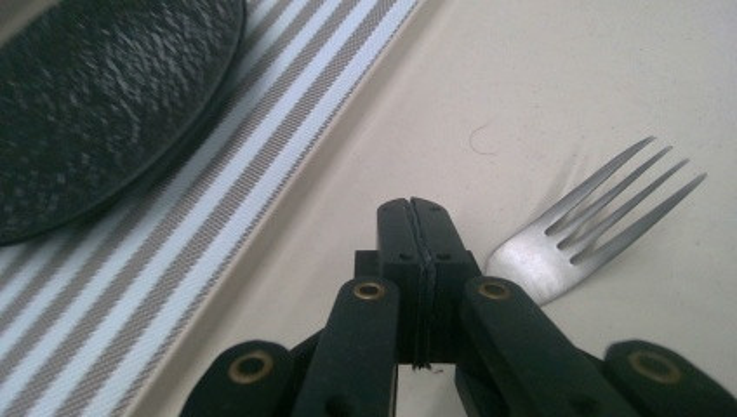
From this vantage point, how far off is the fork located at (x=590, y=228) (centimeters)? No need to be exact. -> 12 cm
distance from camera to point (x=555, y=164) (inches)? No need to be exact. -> 5 in
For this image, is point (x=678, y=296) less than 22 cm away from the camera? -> yes
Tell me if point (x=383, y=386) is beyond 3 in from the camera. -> no
